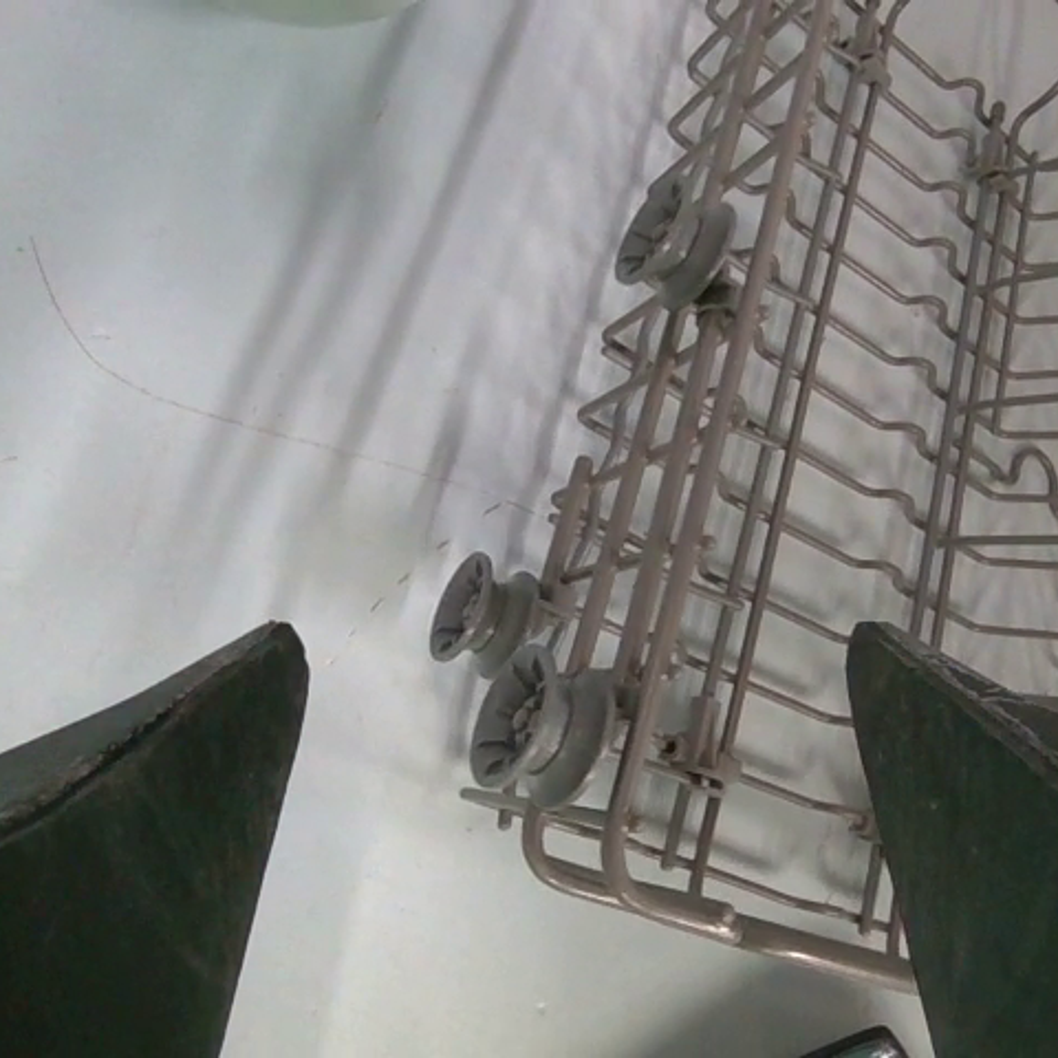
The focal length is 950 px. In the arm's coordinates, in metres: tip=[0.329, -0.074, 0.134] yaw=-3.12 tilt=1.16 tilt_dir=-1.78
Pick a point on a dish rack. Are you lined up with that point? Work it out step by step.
Dish rack: pixel (962, 276)
Spot straight below the gripper: (354, 687)
Offset right in the picture ~ 0.249 m
Offset up in the picture ~ 0.181 m
Picture right, in the arm's axes = (cos(yaw), sin(yaw)) = (cos(-3.12), sin(-3.12)) = (-1.000, -0.022)
Picture up, in the arm's axes = (-sin(yaw), cos(yaw)) = (0.022, -1.000)
Move = offset right * picture right + offset up * picture up = 0.249 * (-1.000, -0.022) + 0.181 * (0.022, -1.000) = (-0.245, -0.186) m
New position = tip + move = (0.329, -0.074) + (-0.245, -0.186) = (0.084, -0.260) m
Length of the move = sqrt((-0.245)**2 + (-0.186)**2) = 0.308 m
Lined up (within 0.02 m)? 0.308 >= 0.02, so no
